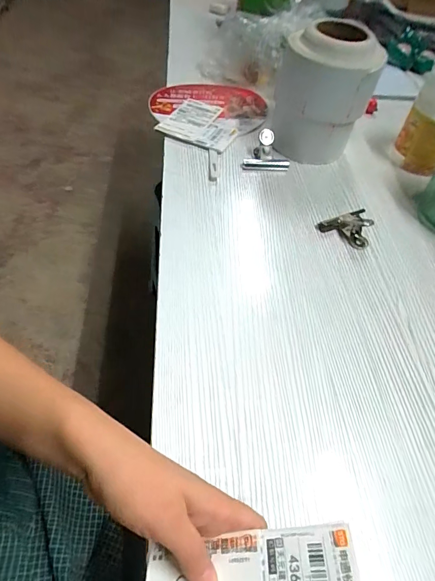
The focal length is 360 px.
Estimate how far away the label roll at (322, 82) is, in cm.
59.2
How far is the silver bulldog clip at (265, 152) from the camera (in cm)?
59.9
